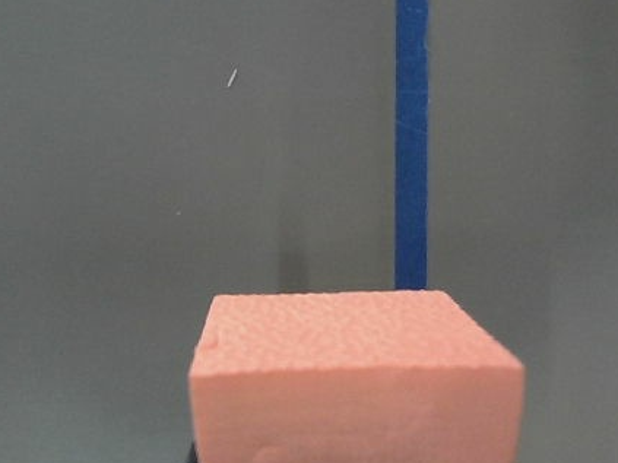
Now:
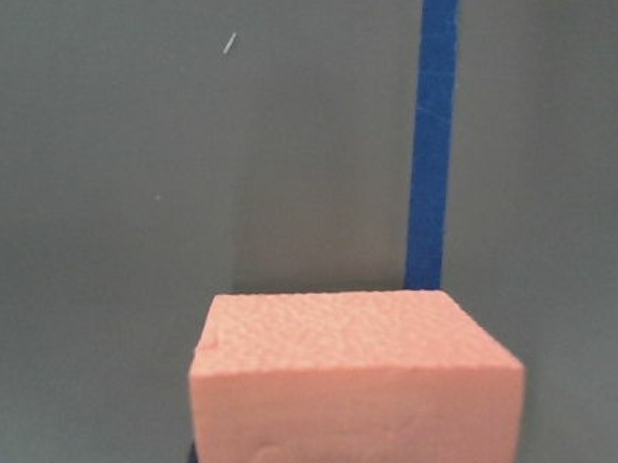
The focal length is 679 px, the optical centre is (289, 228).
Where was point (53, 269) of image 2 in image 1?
[93, 279]
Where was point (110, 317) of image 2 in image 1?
[142, 318]
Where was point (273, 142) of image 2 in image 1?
[273, 160]
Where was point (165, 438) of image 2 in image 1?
hidden
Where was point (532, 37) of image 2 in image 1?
[494, 54]
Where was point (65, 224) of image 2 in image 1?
[100, 240]
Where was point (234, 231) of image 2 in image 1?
[244, 238]
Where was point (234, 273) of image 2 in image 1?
[246, 275]
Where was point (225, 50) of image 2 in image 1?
[228, 84]
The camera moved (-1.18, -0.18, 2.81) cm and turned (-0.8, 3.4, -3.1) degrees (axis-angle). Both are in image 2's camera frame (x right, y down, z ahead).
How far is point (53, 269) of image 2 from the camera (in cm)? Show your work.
Match in image 1: (93, 279)
Lens distortion: small
Without the rotation = (93, 279) rotated by (0.8, -3.4, 3.1) degrees = (46, 258)
Shift in y = 258 - 269 = -11 px
Pixels from centre = 258 - 228 = 30 px
Depth = (focal length · move down - pixels from centre · move ahead) / shift = (679 · (-0.18) - 30 · 2.81) / (-11) = (-122.22 - 84.3) / (-11) = -206.52 / (-11) = 18.8 cm
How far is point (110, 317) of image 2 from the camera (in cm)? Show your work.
Match in image 1: (142, 318)
Lens distortion: small
Without the rotation = (142, 318) rotated by (0.8, -3.4, 3.1) degrees = (95, 300)
Shift in y = 300 - 317 = -17 px
Pixels from centre = 300 - 228 = 72 px
Depth = (focal length · move down - pixels from centre · move ahead) / shift = (679 · (-0.18) - 72 · 2.81) / (-17) = (-122.22 - 202.32) / (-17) = -324.54 / (-17) = 19.1 cm
